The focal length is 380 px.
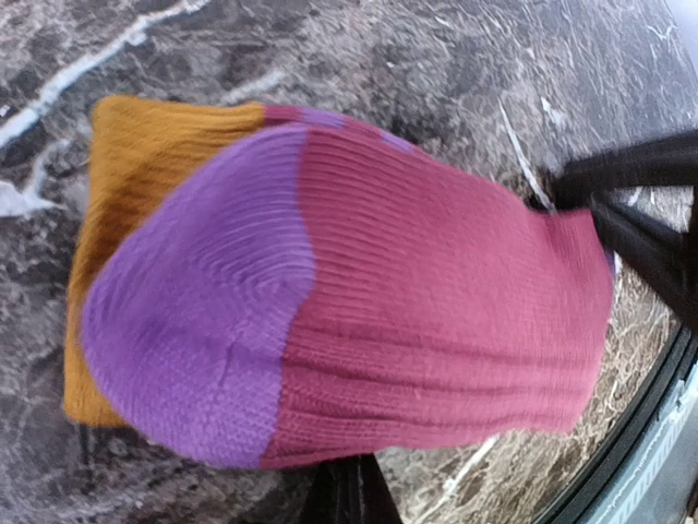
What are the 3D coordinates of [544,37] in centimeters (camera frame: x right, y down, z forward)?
(9.6, -10.6, 13.6)

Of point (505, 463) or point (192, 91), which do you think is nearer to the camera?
point (192, 91)

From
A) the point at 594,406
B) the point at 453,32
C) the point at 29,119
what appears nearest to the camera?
the point at 29,119

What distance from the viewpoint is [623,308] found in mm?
157

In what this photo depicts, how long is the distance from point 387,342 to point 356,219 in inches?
1.16

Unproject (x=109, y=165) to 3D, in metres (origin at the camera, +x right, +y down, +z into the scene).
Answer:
(-0.051, -0.022, 0.070)

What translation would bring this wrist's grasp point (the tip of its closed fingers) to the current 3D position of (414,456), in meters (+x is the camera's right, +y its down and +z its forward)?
(0.021, 0.009, 0.015)

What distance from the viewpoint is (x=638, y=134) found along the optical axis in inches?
6.80

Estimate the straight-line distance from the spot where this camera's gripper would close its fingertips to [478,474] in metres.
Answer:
0.06

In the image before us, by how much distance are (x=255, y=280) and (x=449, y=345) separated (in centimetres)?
5.2

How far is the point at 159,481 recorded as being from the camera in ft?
0.25

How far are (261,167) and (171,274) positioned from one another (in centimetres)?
3.0

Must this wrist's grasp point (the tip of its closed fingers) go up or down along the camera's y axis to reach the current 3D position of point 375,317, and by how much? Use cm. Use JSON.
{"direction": "up", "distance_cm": 3.9}

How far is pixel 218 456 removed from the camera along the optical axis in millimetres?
71

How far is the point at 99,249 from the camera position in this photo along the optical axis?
0.07 m

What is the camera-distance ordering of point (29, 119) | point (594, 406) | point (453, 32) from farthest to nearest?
1. point (594, 406)
2. point (453, 32)
3. point (29, 119)

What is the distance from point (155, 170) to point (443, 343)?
0.263ft

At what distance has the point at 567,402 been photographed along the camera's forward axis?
0.11 metres

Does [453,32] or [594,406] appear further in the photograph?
[594,406]

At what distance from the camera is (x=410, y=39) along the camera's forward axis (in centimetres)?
10.5

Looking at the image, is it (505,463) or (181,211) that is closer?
(181,211)

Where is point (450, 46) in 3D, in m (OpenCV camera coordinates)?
(0.039, -0.076, 0.112)

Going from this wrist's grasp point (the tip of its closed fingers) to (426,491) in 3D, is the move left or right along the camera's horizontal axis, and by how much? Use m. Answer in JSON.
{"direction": "right", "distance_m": 0.027}

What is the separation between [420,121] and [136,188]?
0.08m

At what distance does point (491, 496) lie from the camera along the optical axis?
0.393 feet

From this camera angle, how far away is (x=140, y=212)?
2.83 inches

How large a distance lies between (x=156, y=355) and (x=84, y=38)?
0.268 feet
